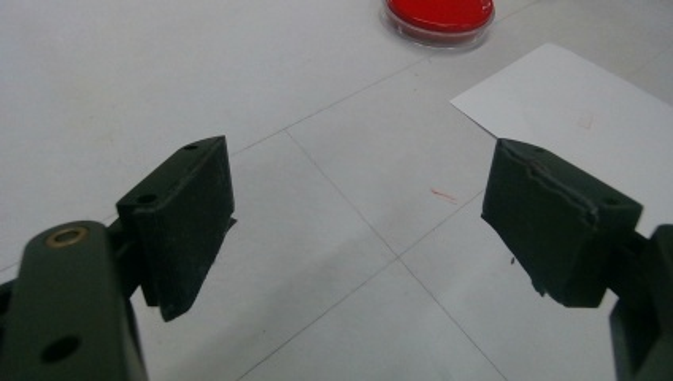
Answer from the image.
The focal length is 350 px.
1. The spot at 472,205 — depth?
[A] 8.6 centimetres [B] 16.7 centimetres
B
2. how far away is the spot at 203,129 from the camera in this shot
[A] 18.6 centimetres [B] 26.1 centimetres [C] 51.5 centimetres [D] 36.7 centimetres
A
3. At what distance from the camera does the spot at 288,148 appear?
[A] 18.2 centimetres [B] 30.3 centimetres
A
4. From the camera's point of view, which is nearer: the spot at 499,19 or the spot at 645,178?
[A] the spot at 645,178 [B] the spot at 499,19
A
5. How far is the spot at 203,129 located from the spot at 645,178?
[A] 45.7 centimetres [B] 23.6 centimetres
B
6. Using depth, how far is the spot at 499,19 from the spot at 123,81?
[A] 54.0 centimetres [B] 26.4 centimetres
B
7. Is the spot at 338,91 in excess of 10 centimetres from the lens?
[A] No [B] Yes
B
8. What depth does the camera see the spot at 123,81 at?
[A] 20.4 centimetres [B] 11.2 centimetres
A
